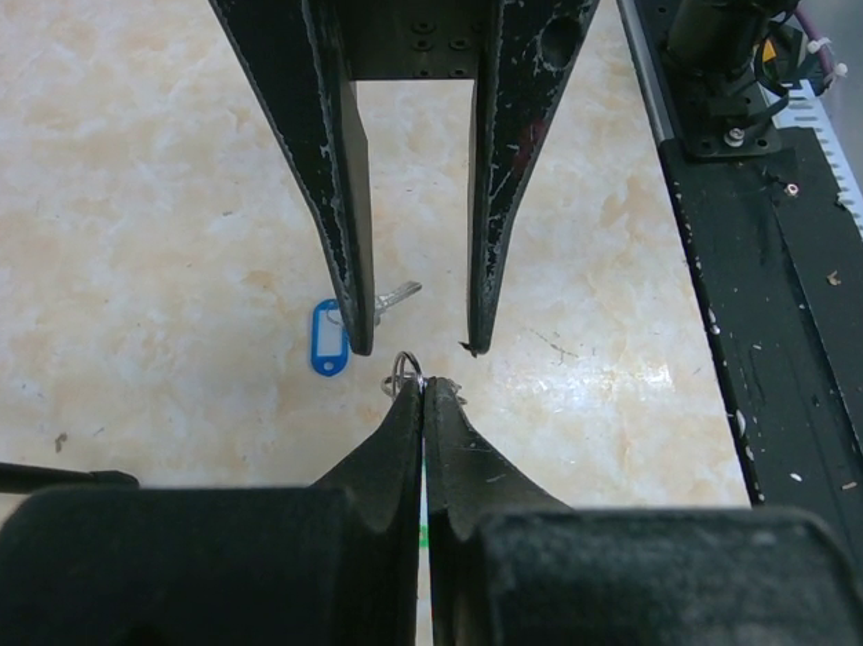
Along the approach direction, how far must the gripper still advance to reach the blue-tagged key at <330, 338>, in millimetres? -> Roughly 140 mm ahead of the tips.
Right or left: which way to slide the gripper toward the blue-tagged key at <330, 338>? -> left
